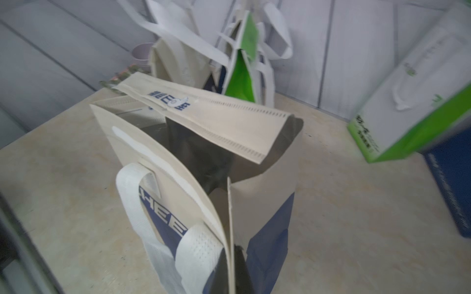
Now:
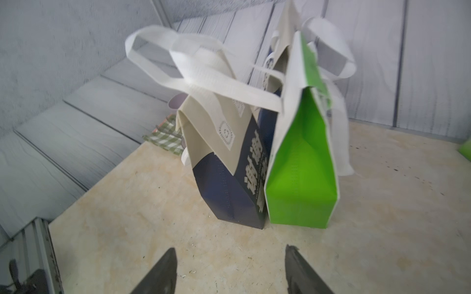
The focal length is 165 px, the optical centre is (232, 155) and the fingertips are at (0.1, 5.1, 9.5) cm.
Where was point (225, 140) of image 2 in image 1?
[186, 83]
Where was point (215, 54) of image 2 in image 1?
[184, 11]
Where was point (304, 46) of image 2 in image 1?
[249, 22]
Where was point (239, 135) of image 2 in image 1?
[198, 83]
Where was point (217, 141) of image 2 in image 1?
[180, 81]
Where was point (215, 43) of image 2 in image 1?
[184, 2]
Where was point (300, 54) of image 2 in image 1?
[243, 25]
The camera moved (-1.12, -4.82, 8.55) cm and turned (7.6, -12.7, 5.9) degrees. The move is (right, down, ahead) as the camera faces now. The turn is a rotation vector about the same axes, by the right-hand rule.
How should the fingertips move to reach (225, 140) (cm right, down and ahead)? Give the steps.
Same point in image 1: (186, 83)
Lens distortion: small, but non-square pixels can throw off triangulation
Depth by eye ≈ 19.1 cm
Right of the camera = (x - centre x) × depth / focal length = (225 - 232) × 19.1 / 165 = -0.8 cm
Down from the camera = (y - centre y) × depth / focal length = (140 - 155) × 19.1 / 165 = -1.7 cm
Offset = (right, down, depth) - fingertips = (-0.8, -1.7, 19.1) - (0.1, 5.1, 9.5) = (-0.9, -6.8, 9.6) cm
If I closed now, would that point be between the fingertips? no
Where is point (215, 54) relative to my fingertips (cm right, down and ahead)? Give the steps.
Same point in image 1: (184, 11)
Lens distortion: small
Corrected for the turn = (184, 11) rotated by (-7.6, 12.7, -5.9) degrees = (213, 54)
Disparity in x = 213 - 215 = -2 px, too small to triangulate
Depth by eye ≈ 17.9 cm
Right of the camera ≈ -1.8 cm
Down from the camera ≈ -10.3 cm
Offset = (right, down, depth) - fingertips = (-1.8, -10.3, 17.9) - (0.1, 5.1, 9.5) = (-1.9, -15.4, 8.4) cm
If I closed now, would that point be between the fingertips? no
